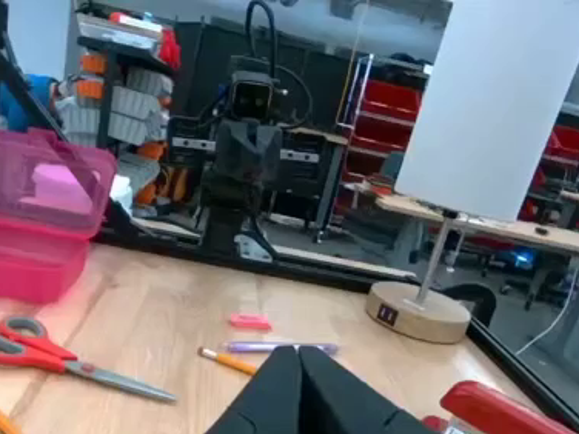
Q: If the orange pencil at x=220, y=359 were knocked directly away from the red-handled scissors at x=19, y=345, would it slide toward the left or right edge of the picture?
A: Right
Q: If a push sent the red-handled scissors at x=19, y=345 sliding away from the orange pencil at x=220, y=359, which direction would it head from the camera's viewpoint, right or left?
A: Left
